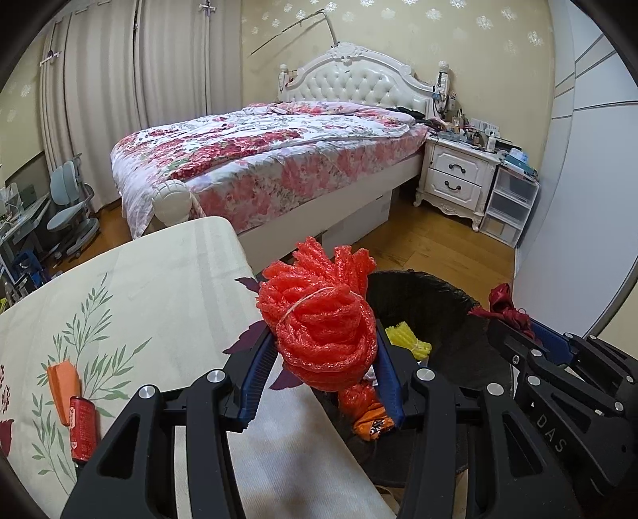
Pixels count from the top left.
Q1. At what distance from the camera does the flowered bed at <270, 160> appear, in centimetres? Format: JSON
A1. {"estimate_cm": 63.7}

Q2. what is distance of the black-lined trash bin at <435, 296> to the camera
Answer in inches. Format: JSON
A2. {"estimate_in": 12.6}

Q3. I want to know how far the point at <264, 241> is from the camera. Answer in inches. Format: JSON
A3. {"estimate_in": 30.0}

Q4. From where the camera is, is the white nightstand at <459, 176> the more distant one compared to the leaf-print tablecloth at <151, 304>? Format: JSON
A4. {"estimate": true}

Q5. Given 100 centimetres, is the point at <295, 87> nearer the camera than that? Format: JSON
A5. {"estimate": false}

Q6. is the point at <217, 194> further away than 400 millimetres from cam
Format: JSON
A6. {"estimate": true}

